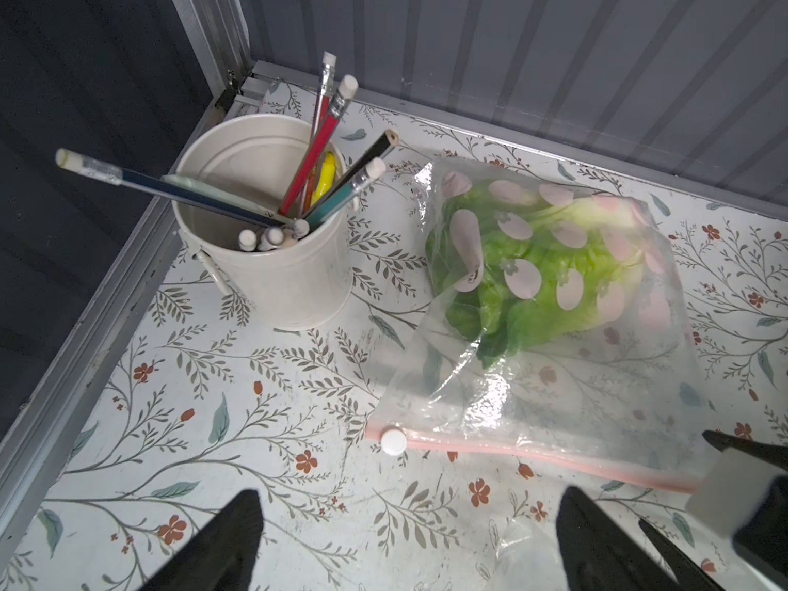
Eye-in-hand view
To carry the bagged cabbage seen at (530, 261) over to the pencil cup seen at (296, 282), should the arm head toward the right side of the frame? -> no
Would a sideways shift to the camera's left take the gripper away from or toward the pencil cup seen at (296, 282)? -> toward
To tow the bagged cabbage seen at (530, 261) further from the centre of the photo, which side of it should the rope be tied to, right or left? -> right
